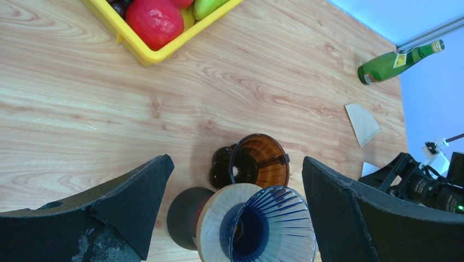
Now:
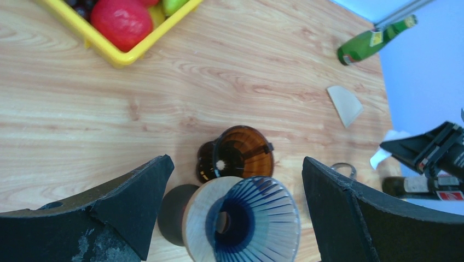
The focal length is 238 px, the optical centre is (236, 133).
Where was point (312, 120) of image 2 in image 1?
[327, 136]
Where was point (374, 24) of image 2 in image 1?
[396, 46]
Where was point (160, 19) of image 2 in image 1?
[190, 22]
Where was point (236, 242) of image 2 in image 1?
[248, 251]
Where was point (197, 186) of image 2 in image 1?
[210, 190]
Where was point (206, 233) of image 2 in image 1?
[220, 238]
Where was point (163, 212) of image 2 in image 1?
[173, 212]
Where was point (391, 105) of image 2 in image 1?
[408, 129]
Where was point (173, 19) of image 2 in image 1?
[203, 23]
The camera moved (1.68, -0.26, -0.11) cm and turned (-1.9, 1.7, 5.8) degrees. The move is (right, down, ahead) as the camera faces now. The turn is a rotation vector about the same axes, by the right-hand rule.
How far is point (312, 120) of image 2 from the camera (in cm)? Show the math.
Same point in image 1: (327, 136)
Lens distortion: small
With the camera's turn undone = (327, 136) rotated by (1.9, -1.7, -5.8) degrees = (319, 119)
Parallax in x = 319 - 312 = 7 px, too small to triangulate
Depth ~ 56.4 cm
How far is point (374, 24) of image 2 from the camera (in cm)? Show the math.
Same point in image 1: (396, 46)
Lens distortion: small
With the camera's turn undone = (396, 46) rotated by (1.9, -1.7, -5.8) degrees = (378, 23)
Parallax in x = 378 - 374 = 4 px, too small to triangulate
Depth ~ 86.3 cm
